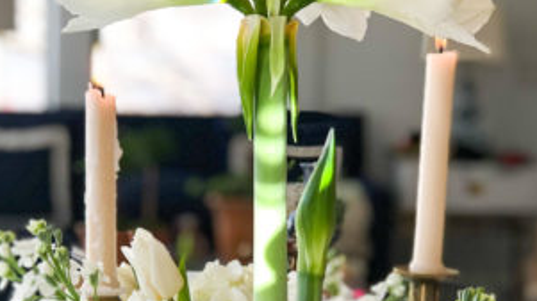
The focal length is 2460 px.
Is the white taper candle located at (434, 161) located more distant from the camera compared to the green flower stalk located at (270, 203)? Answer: yes
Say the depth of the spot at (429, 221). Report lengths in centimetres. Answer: ~178.8 cm
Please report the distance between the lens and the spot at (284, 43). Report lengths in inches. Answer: ~49.3 in
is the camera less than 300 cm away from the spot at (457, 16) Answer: yes
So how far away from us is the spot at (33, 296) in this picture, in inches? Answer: ~67.6 in
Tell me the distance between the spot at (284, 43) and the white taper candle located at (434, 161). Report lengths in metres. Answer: ~0.553 m
